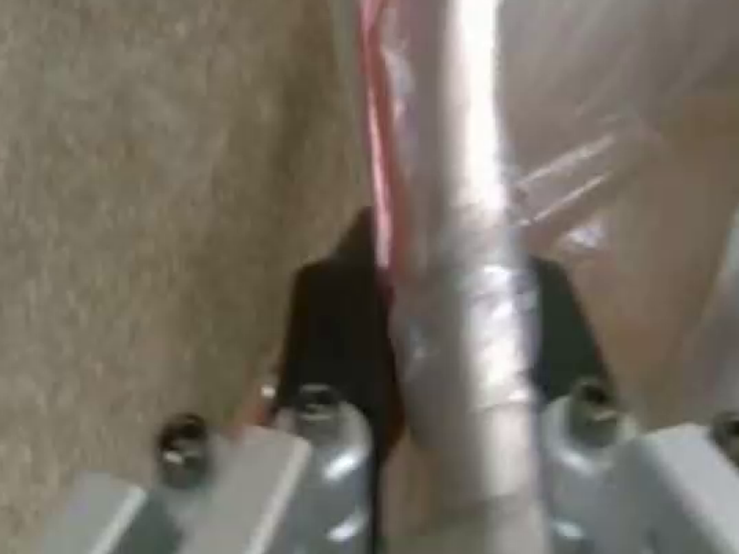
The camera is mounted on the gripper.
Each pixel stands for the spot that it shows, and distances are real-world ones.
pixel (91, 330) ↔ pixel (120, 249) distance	0.03 meters
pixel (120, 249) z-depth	0.33 meters
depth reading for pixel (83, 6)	0.35 meters
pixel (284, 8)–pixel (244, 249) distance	0.11 meters
